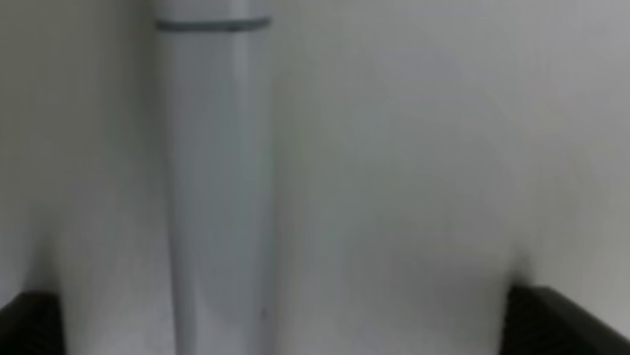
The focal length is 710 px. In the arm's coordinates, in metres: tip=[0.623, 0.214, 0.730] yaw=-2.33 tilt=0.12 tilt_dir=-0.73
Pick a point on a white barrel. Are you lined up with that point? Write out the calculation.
White barrel: at (220, 209)
Where the gripper would land: (279, 315)
Offset right in the picture ≈ -0.009 m
Offset up in the picture ≈ 0.023 m
Picture right, in the arm's axes = (cos(yaw), sin(yaw)) = (cos(-2.33), sin(-2.33)) = (-0.688, -0.725)
Picture up, in the arm's axes = (-sin(yaw), cos(yaw)) = (0.725, -0.688)
Move = offset right · picture right + offset up · picture up = -0.009 · (-0.688, -0.725) + 0.023 · (0.725, -0.688) = (0.023, -0.009) m
Target = tip + move = (0.623, 0.214) + (0.023, -0.009) = (0.646, 0.205) m
Distance to move = √(0.023² + (-0.009)²) = 0.025 m
Lined up (within 0.02 m)? 0.025 ≥ 0.02, so no
